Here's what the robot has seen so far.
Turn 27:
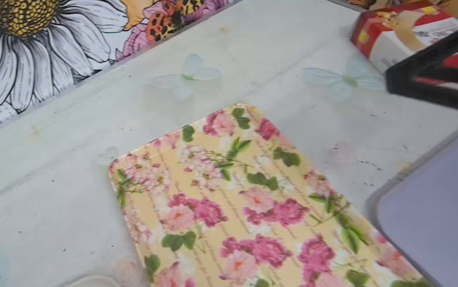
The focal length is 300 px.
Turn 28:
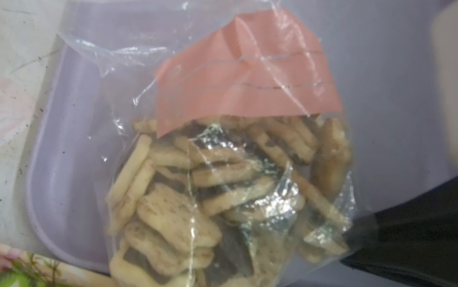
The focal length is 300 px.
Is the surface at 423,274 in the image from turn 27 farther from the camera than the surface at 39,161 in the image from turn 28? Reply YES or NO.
YES.

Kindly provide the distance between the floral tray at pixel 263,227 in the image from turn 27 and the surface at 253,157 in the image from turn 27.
About 0.091 meters.

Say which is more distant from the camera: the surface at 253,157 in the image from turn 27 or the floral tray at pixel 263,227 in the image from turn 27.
The surface at 253,157 in the image from turn 27.

